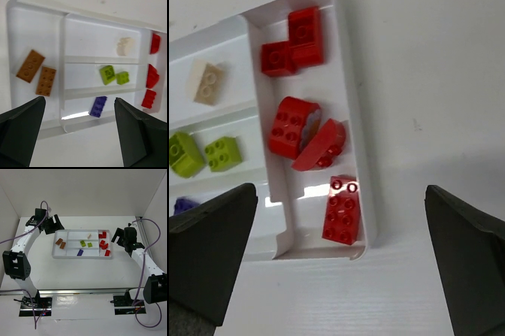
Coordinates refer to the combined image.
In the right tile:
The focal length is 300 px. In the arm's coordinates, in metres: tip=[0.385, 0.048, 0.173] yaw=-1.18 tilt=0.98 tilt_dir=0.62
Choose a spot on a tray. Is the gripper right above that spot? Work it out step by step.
Tray: at (356, 201)
Where the gripper would land: (394, 182)
Offset right in the image ~ -0.035 m
Offset up in the image ~ -0.017 m
Image right, in the arm's axes = (cos(yaw), sin(yaw)) = (cos(-1.18), sin(-1.18)) = (0.381, -0.925)
Image up, in the arm's axes = (-sin(yaw), cos(yaw)) = (0.925, 0.381)
Move = offset right * image right + offset up * image up = -0.035 * (0.381, -0.925) + (-0.017) * (0.925, 0.381) = (-0.029, 0.026) m
Target = tip + move = (0.385, 0.048) + (-0.029, 0.026) = (0.356, 0.074) m
Distance to move = sqrt((-0.029)**2 + 0.026**2) = 0.039 m
Lined up (within 0.02 m)? 0.039 >= 0.02, so no
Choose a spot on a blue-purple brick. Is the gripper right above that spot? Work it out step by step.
Blue-purple brick: at (184, 203)
Where the gripper would land: (394, 182)
Offset right in the image ~ -0.258 m
Offset up in the image ~ -0.028 m
Image right, in the arm's axes = (cos(yaw), sin(yaw)) = (cos(-1.18), sin(-1.18)) = (0.381, -0.925)
Image up, in the arm's axes = (-sin(yaw), cos(yaw)) = (0.925, 0.381)
Move = offset right * image right + offset up * image up = -0.258 * (0.381, -0.925) + (-0.028) * (0.925, 0.381) = (-0.124, 0.228) m
Target = tip + move = (0.385, 0.048) + (-0.124, 0.228) = (0.261, 0.276) m
Distance to move = sqrt((-0.124)**2 + 0.228**2) = 0.260 m
Lined up (within 0.02 m)? 0.260 >= 0.02, so no
